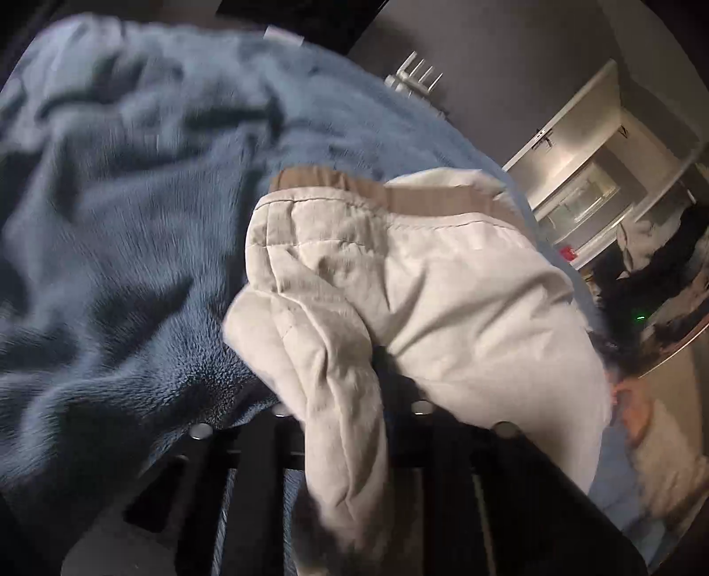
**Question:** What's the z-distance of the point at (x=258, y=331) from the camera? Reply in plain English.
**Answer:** 10.9 cm, roughly.

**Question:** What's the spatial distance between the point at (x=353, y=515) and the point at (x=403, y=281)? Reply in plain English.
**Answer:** About 11.2 cm, straight-line.

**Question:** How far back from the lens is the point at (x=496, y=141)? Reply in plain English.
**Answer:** The depth is 148.3 cm.

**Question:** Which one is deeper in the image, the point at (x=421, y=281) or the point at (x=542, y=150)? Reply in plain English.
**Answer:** The point at (x=542, y=150) sits farther back.

